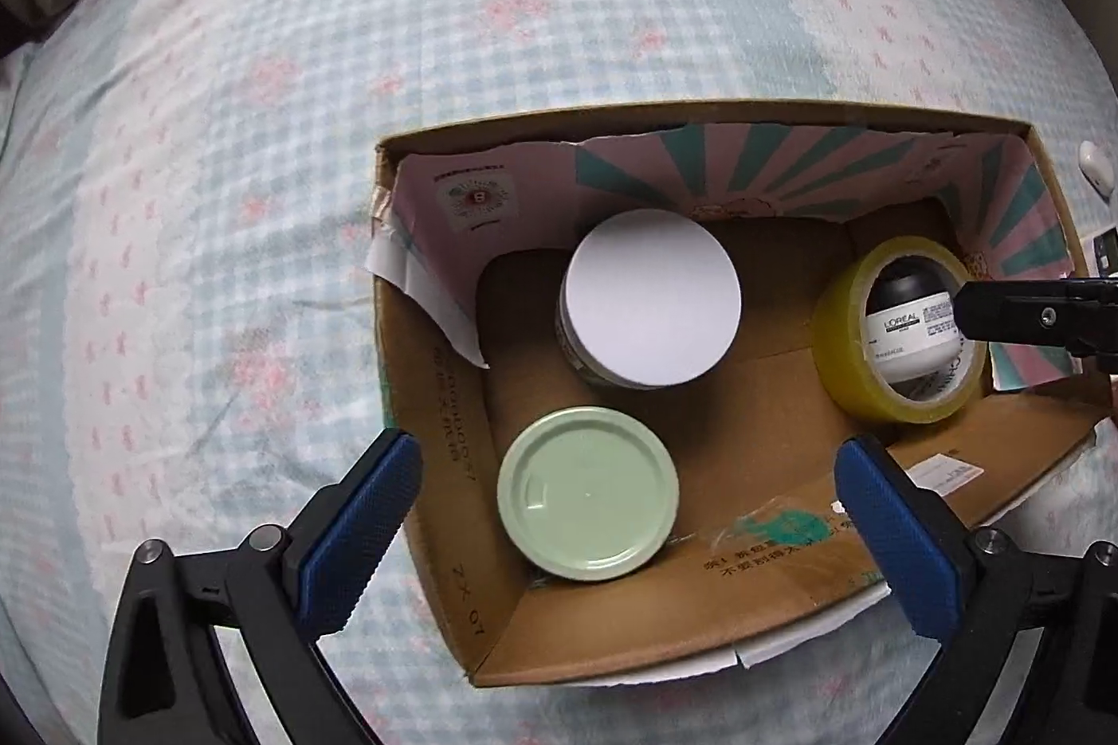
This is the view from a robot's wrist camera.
Prompt: Could you check which is nearer to the camera, the pale blue checked bedspread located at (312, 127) or the white-lidded round jar?
Response: the white-lidded round jar

Prompt: How wide should I open the fingers to get around the white-lidded round jar?
Response: 6.7cm

Prompt: please estimate depth for the open brown cardboard box
Response: 22.6cm

